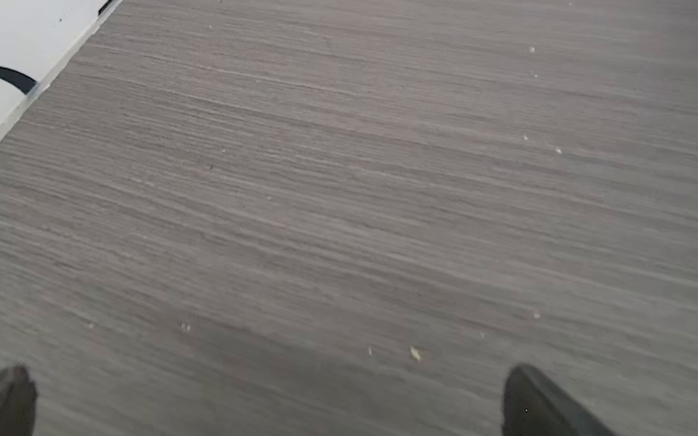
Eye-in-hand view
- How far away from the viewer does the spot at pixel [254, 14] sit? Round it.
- 12 in
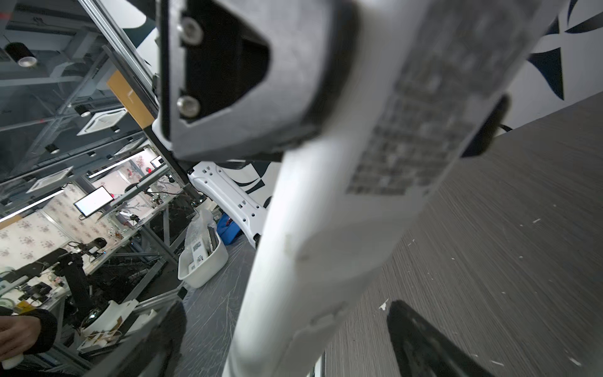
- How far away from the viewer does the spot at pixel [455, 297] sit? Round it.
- 11 in
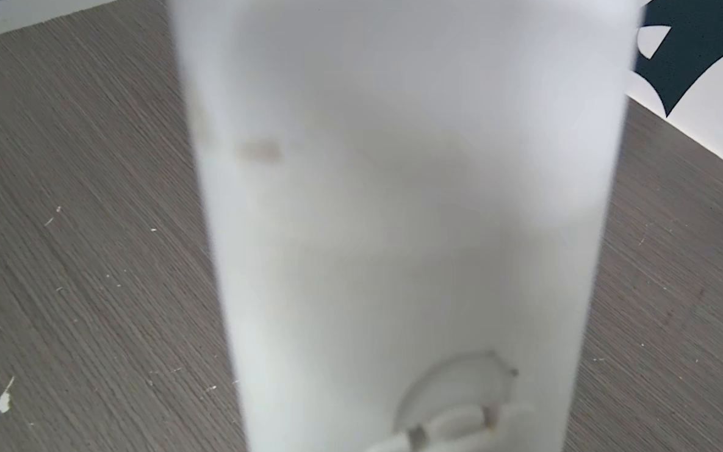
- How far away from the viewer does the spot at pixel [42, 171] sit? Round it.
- 14 in
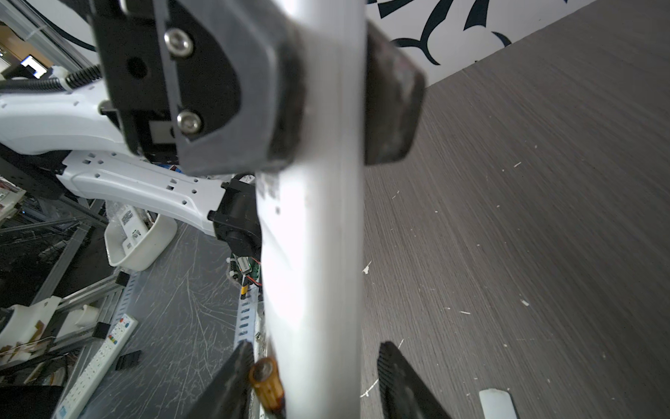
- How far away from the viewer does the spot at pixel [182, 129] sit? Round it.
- 3 in
